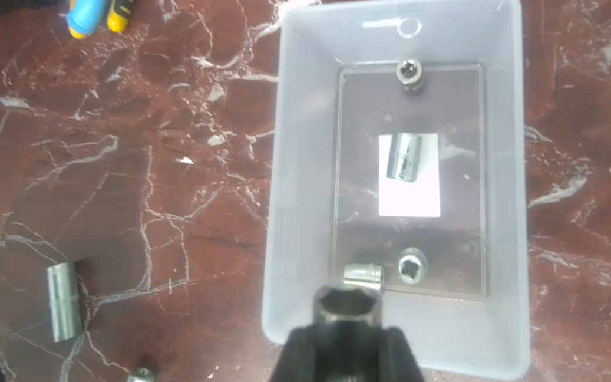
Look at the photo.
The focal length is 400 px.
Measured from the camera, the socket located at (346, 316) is 0.089 m away.
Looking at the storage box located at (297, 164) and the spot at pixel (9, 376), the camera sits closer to the storage box located at (297, 164).
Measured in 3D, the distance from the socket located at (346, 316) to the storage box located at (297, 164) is 0.125 m.
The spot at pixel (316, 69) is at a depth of 0.219 m.
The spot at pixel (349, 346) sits 0.088 m from the camera.
